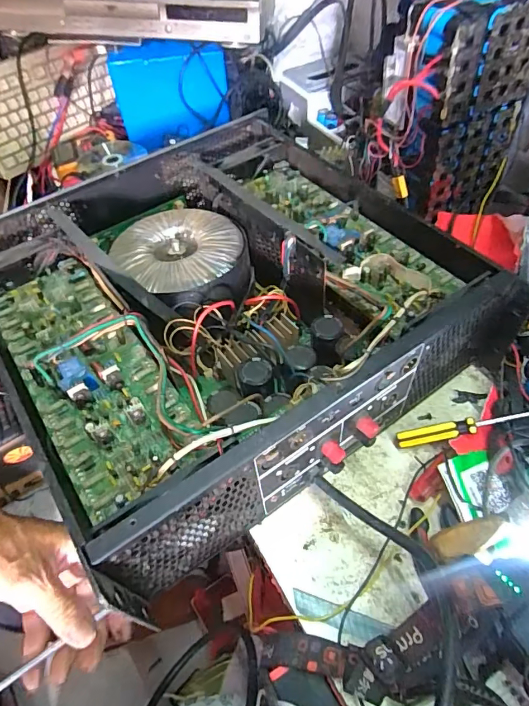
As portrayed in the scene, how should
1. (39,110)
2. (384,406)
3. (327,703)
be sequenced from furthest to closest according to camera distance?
(39,110) → (384,406) → (327,703)

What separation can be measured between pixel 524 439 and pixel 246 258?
350 mm

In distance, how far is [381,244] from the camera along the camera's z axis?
51.1 cm

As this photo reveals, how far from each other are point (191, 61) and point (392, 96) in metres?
0.408

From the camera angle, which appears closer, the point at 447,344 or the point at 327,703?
the point at 327,703

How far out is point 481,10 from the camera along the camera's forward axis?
1.376 ft

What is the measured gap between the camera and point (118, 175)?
0.589 metres

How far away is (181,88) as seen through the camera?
769 mm

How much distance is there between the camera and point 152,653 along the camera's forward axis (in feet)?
2.946

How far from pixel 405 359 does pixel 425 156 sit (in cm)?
28.1

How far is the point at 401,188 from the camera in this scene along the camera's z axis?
1.803ft

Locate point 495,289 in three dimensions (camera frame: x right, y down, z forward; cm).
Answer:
(21.8, -5.9, 41.5)

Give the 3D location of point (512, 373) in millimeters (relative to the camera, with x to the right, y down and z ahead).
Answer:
(275, 24, 482)

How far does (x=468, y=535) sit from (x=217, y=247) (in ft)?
1.289

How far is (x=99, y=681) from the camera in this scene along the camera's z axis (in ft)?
2.837

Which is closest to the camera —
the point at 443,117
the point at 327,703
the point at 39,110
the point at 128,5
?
the point at 327,703

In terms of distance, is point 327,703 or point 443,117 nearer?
point 327,703

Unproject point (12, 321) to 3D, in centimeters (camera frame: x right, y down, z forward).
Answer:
(-26.5, -3.2, 48.2)

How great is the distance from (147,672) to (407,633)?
2.526ft

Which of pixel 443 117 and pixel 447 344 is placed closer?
pixel 447 344

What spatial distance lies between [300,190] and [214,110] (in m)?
0.327

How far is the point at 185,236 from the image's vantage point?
554 mm

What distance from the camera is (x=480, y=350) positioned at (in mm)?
479
